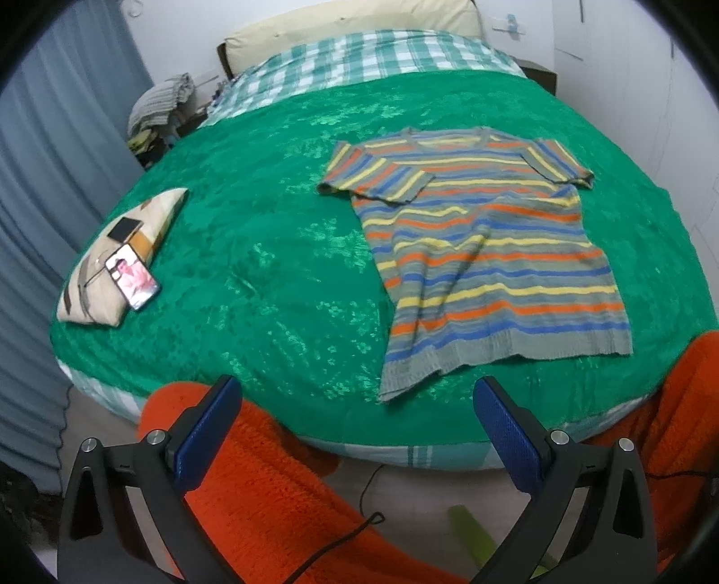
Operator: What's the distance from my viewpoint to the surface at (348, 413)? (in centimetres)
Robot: 27.3
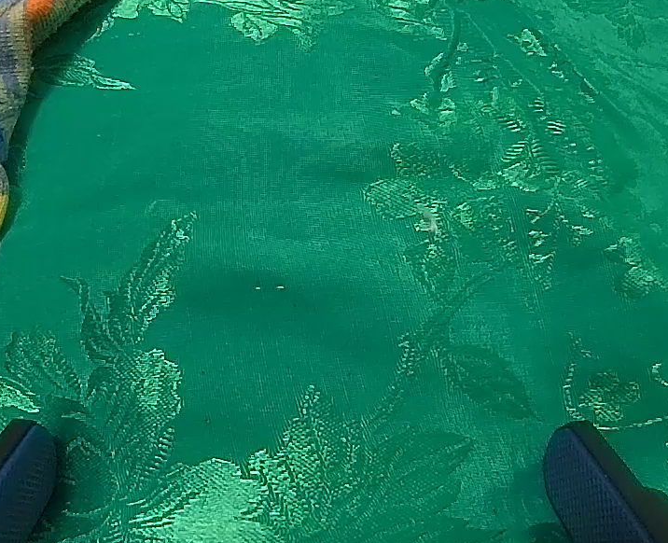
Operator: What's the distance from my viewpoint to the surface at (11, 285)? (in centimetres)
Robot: 10.7
